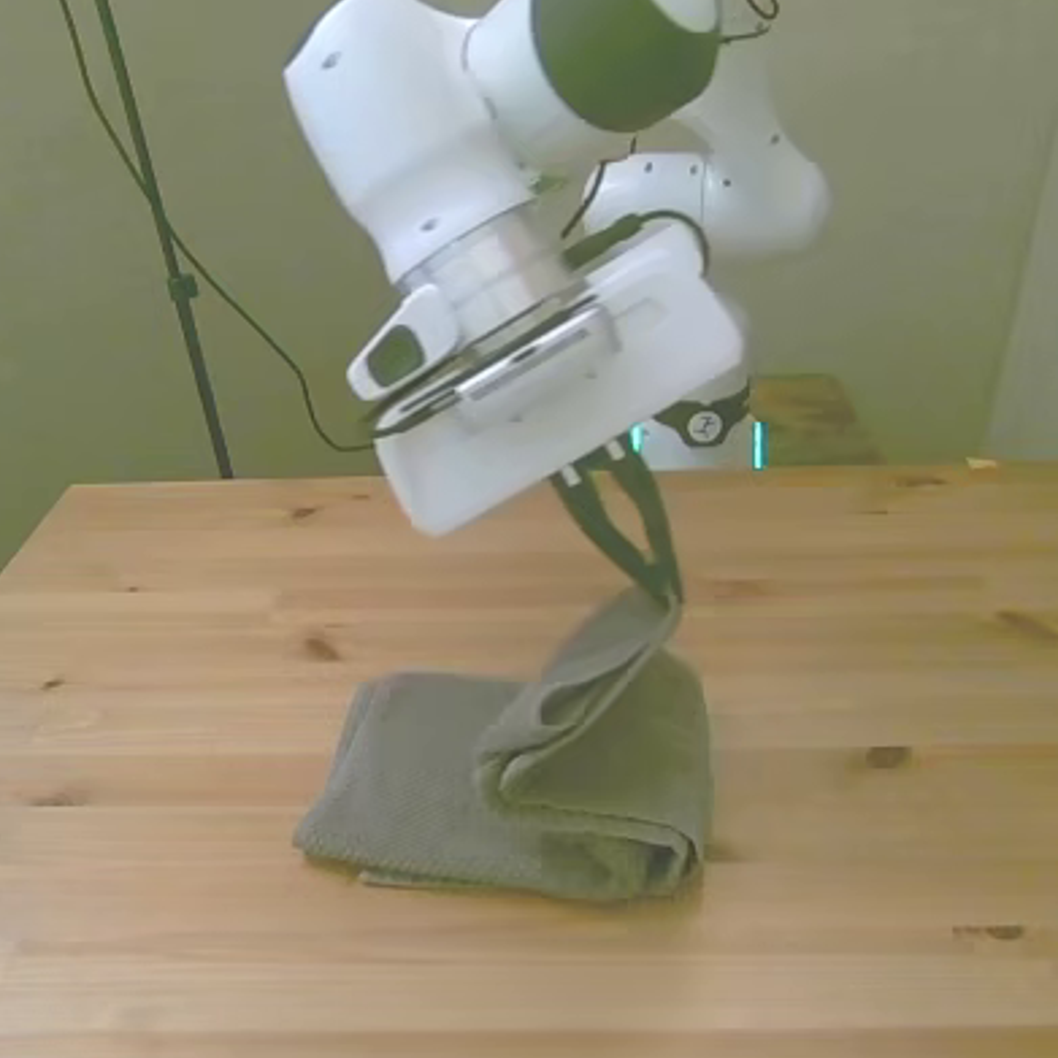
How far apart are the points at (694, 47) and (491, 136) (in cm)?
10.5
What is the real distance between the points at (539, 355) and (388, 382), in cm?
8.0
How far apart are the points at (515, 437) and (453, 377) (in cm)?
4.6
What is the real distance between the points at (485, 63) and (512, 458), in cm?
20.0
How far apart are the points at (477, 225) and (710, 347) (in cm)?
13.4
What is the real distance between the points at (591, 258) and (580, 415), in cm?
8.1
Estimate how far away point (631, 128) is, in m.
0.536
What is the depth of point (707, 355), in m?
0.552
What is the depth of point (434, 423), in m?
0.563
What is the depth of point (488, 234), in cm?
51.5
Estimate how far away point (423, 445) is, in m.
0.563
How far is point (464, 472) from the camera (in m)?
0.566
